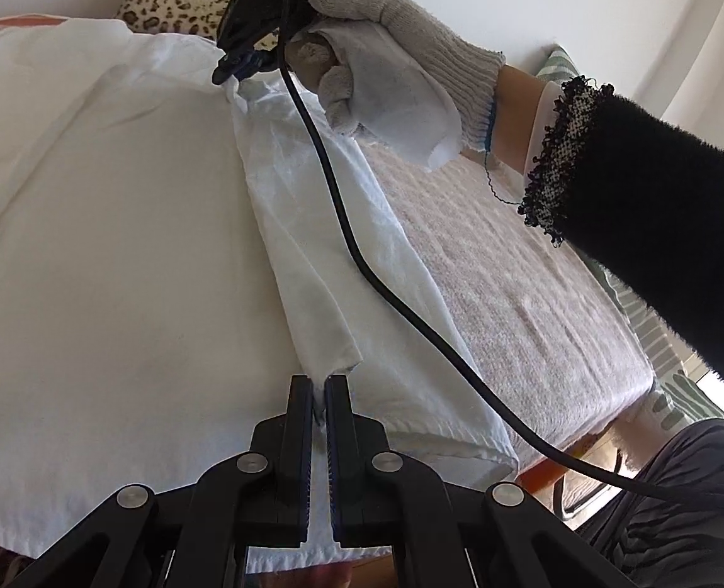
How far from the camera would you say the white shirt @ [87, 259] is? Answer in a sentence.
The camera's distance to the white shirt @ [87, 259] comes out to 13.3 centimetres.
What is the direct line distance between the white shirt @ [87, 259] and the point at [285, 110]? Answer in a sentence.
The Euclidean distance from the white shirt @ [87, 259] to the point at [285, 110] measures 21.1 centimetres.
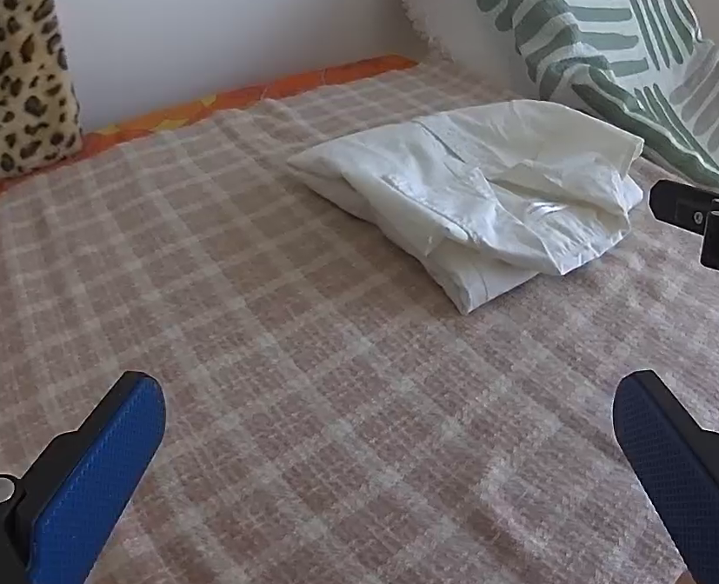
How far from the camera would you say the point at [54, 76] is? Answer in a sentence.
The camera's distance to the point at [54, 76] comes out to 45.4 centimetres.
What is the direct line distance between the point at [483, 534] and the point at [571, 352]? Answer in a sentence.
The Euclidean distance from the point at [483, 534] to the point at [571, 352] measures 14.3 centimetres.
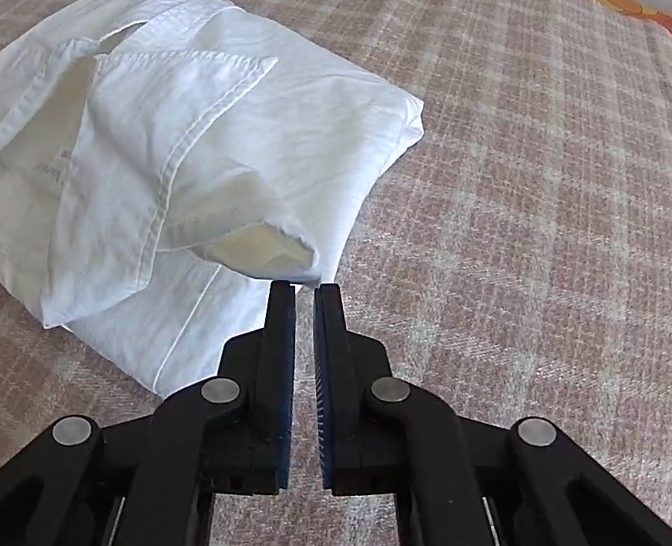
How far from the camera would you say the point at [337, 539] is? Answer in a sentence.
The camera's distance to the point at [337, 539] comes out to 16.9 centimetres.
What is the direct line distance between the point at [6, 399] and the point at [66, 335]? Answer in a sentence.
The Euclidean distance from the point at [6, 399] to the point at [66, 335] measures 4.6 centimetres.
